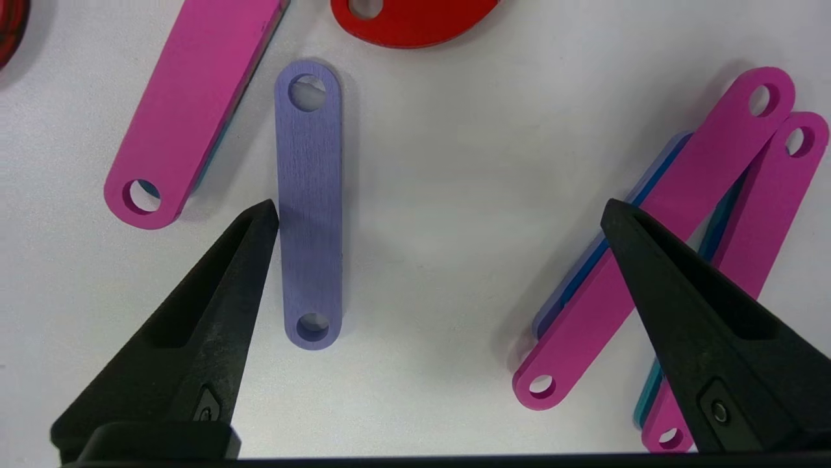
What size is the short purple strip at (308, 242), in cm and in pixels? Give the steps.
True size ~ 8.9 cm
Edge pixels: (308, 60), (308, 350)
Size in the image = 350 - 60 = 290 px
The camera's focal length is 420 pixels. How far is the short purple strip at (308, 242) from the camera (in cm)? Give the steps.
Distance from the camera = focal length * true size / size in the image = 420 * 8.9 / 290 = 12.9 cm
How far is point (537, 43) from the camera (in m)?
0.13
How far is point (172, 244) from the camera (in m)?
0.13
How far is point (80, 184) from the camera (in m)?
0.12
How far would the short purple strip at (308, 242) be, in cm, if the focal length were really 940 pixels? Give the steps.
Distance from the camera = focal length * true size / size in the image = 940 * 8.9 / 290 = 28.8 cm
